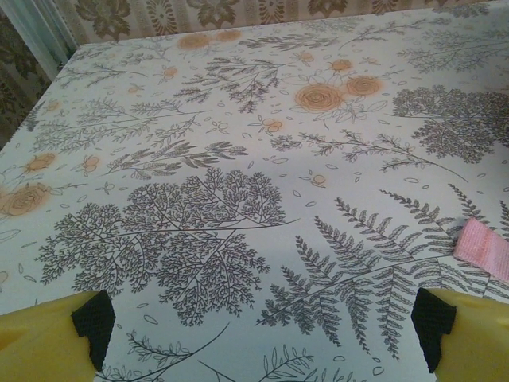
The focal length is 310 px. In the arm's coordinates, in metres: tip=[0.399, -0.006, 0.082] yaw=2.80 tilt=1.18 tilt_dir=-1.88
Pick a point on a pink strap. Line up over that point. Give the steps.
Pink strap: pixel (479, 247)
Going straight down, the gripper lands at: (275, 360)
Gap right in the picture ≈ 0.112 m
Gap up in the picture ≈ 0.049 m
Picture right, in the arm's axes = (cos(yaw), sin(yaw)) = (cos(2.80), sin(2.80)) = (-0.942, 0.335)
Picture up, in the arm's axes = (-sin(yaw), cos(yaw)) = (-0.335, -0.942)
Move = gap right × picture right + gap up × picture up = 0.112 × (-0.942, 0.335) + 0.049 × (-0.335, -0.942) = (-0.122, -0.009) m
Target = tip + move = (0.399, -0.006) + (-0.122, -0.009) = (0.277, -0.015) m
Length of the move = √((-0.122)² + (-0.009)²) = 0.122 m
Lined up already (within 0.02 m)? 0.122 ≥ 0.02, so no
